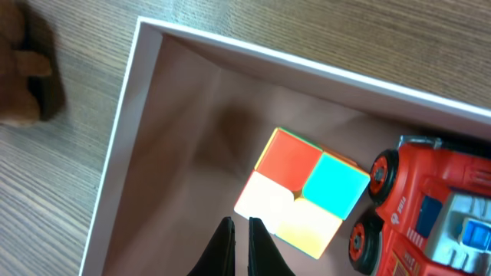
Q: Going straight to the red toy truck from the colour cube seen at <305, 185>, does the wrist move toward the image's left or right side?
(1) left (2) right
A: (2)
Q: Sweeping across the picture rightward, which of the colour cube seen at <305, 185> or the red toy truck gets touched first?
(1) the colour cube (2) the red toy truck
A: (1)
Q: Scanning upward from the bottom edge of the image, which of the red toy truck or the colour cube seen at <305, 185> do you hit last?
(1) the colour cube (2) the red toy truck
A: (1)
